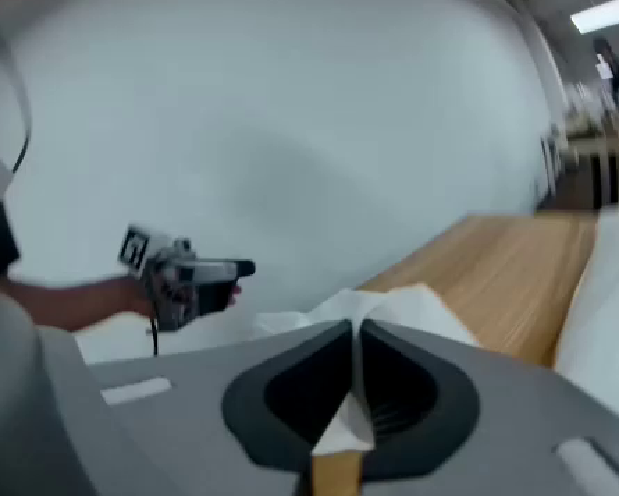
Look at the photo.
The straight-line distance between the surface at (x=315, y=103) and the surface at (x=277, y=188) is fourteen inches.
Straight-line distance, the surface at (x=473, y=244) to the surface at (x=164, y=201): thirty-seven inches.
Relative to the camera, the surface at (x=277, y=188) sits at a depth of twenty-nine inches.
Of the surface at (x=547, y=280) and the surface at (x=315, y=103), the more distant from the viewpoint is the surface at (x=315, y=103).
The camera depth at the surface at (x=472, y=181) is forty inches.
Relative to the camera, the surface at (x=164, y=201) sits at a depth of twenty-five inches.
The direct distance between the surface at (x=331, y=134) and the surface at (x=547, y=280) works out to thirty-two inches.
Measured from the camera, the closer of the surface at (x=473, y=244) and the surface at (x=331, y=134) is the surface at (x=473, y=244).
